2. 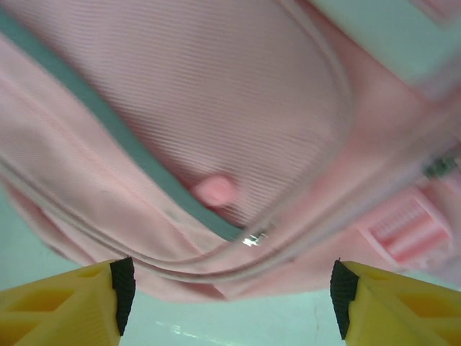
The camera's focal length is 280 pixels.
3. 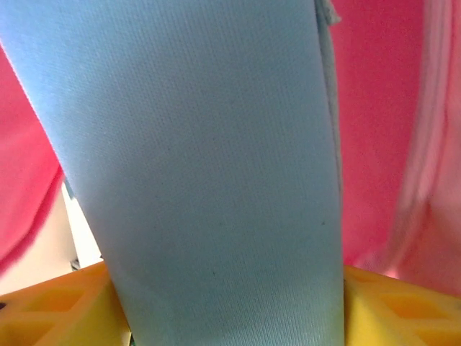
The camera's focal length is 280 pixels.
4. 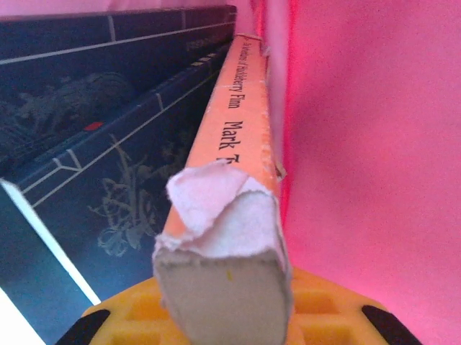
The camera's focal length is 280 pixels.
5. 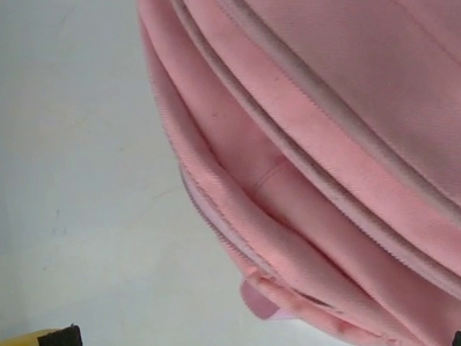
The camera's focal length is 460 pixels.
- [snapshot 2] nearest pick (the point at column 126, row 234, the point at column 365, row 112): the point at column 365, row 112
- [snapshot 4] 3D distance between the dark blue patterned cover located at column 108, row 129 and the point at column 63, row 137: 0.013 m
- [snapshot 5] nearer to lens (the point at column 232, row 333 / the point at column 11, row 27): the point at column 232, row 333
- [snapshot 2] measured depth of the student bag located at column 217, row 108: 0.138 m
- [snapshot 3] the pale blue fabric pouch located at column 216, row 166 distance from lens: 0.056 m
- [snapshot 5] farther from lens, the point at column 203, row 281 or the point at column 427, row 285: the point at column 203, row 281
